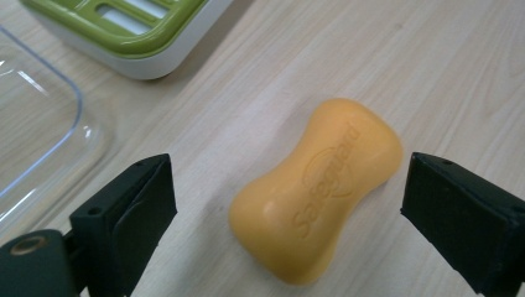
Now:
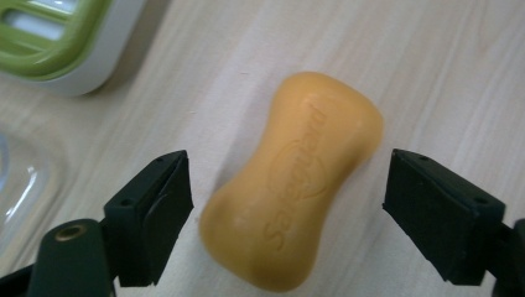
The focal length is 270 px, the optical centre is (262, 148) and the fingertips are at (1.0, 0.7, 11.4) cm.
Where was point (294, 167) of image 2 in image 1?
[327, 169]
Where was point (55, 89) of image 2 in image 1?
[126, 70]
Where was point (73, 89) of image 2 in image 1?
[141, 74]
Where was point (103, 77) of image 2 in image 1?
[169, 69]
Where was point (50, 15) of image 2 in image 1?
[139, 16]
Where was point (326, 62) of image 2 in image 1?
[356, 98]
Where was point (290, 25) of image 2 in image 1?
[330, 63]
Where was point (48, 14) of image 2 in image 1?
[138, 14]
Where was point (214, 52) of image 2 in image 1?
[264, 71]
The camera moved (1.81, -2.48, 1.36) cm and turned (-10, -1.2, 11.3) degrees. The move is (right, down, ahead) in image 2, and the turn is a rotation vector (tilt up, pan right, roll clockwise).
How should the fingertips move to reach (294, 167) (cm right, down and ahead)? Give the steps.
In image 1: (327, 169)
Lens distortion: small
Without the rotation = (327, 169) rotated by (10, 1.2, -11.3) degrees = (332, 108)
Disparity in y = 108 - 167 = -59 px
Pixels from centre = 108 - 148 = -40 px
Depth = (focal length * move down - pixels from centre * move ahead) / disparity = (270 * (-2.48) - (-40) * 1.36) / (-59) = (-669.6 - (-54.4)) / (-59) = -615.2 / (-59) = 10.4 cm
Right of the camera = (x - centre x) * depth / focal length = (294 - 262) * 10.4 / 270 = 1.2 cm
Down from the camera = (y - centre y) * depth / focal length = (167 - 148) * 10.4 / 270 = 0.7 cm
From the fingertips = (right, down, depth) - fingertips = (1.2, 0.7, 10.4) - (1.0, 0.7, 11.4) = (0.2, 0.0, -1.0) cm
Would the fingertips close on that exact spot? yes
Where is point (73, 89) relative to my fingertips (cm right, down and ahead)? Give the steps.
In image 1: (141, 74)
Lens distortion: small
Without the rotation = (141, 74) rotated by (10, 1.2, -11.3) degrees = (124, 48)
Disparity in x = 124 - 73 = 51 px
Pixels from centre = 124 - 262 = -138 px
Depth = (focal length * move right - pixels from centre * move ahead) / disparity = (270 * 1.81 - (-138) * 1.36) / 51 = (488.7 - (-187.68)) / 51 = 676.38 / 51 = 13.3 cm
Right of the camera = (x - centre x) * depth / focal length = (73 - 262) * 13.3 / 270 = -9.3 cm
Down from the camera = (y - centre y) * depth / focal length = (89 - 148) * 13.3 / 270 = -2.9 cm
From the fingertips = (right, down, depth) - fingertips = (-9.3, -2.9, 13.3) - (1.0, 0.7, 11.4) = (-10.3, -3.6, 1.9) cm
Would the fingertips close on that exact spot? no
